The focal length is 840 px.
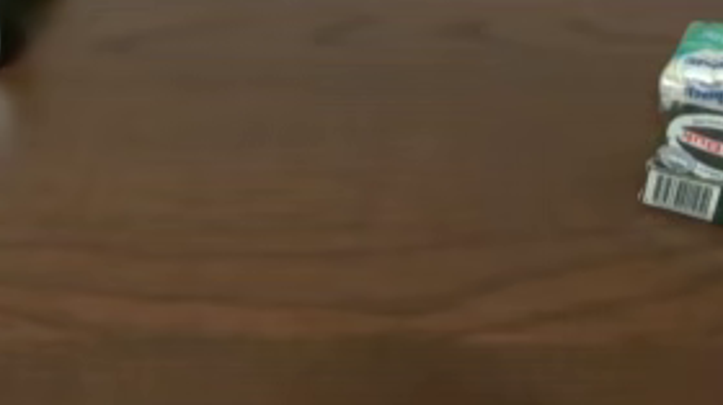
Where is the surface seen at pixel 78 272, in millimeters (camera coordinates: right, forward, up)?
(-119, 351, -29)

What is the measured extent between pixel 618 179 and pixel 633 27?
0.17m

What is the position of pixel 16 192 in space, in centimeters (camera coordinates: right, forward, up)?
(-16.5, 39.1, 0.5)

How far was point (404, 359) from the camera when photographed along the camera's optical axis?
323mm

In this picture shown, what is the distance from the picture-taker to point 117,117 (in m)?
0.45

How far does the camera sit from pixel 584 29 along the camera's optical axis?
1.790ft

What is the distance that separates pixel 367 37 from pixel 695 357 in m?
0.28

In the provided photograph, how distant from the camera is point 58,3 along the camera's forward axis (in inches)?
21.82

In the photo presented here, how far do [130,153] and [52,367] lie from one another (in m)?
0.14

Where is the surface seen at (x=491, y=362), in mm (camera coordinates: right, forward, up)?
(48, 324, -58)

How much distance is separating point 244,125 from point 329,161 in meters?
0.06

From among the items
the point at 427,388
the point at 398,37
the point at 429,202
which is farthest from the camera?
the point at 398,37

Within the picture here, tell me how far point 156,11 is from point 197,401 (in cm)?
32.4

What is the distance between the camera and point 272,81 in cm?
48.0

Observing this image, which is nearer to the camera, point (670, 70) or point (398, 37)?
point (670, 70)

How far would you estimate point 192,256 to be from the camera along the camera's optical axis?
36.3 cm

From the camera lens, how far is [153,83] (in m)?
0.47

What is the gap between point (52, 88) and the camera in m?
0.47

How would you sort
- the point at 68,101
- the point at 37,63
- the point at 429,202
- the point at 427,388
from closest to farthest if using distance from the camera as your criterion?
the point at 427,388 → the point at 429,202 → the point at 68,101 → the point at 37,63

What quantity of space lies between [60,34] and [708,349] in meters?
0.41

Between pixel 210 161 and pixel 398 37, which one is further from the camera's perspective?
pixel 398 37

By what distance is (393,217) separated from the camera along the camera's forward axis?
388mm

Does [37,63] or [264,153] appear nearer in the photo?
[264,153]
